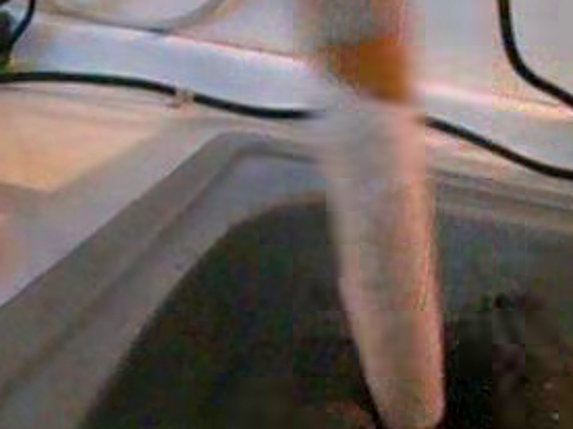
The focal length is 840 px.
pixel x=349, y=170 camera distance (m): 0.065
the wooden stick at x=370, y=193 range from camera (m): 0.065
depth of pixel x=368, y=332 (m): 0.071
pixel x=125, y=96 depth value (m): 0.476
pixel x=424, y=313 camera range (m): 0.071
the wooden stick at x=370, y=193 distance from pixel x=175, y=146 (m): 0.349
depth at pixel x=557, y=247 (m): 0.400
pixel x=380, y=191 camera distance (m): 0.065
